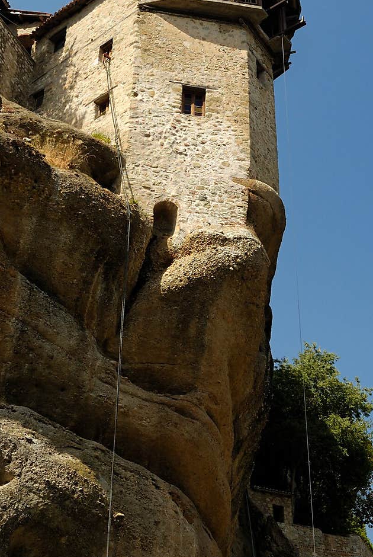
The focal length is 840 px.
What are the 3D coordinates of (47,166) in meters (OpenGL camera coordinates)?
(-2.46, 1.98, -14.89)

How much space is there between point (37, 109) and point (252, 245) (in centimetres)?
960

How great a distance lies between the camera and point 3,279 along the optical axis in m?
13.7

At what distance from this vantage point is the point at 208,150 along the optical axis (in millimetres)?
18790

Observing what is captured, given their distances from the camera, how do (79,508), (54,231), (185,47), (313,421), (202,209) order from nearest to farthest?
(79,508), (54,231), (202,209), (185,47), (313,421)

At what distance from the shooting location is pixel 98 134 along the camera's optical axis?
63.3 ft

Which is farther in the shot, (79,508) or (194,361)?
(194,361)

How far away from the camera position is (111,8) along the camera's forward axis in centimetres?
2299

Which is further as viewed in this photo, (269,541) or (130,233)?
(269,541)

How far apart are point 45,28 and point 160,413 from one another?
14821mm

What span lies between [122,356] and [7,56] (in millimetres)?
11959

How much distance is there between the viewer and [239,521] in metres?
23.2

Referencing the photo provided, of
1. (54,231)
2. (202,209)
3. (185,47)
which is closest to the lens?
(54,231)

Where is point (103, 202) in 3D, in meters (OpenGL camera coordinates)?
(-1.51, 1.38, -15.37)

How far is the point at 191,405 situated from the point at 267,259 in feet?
11.2

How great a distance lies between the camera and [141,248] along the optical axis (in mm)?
16020

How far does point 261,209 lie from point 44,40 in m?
10.7

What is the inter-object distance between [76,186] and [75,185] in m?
0.04

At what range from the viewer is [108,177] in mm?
17643

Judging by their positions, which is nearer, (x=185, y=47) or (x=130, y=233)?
(x=130, y=233)

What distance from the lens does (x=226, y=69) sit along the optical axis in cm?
2076

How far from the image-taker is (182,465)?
14850mm

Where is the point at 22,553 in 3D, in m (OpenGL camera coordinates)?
(-2.29, -3.85, -11.99)
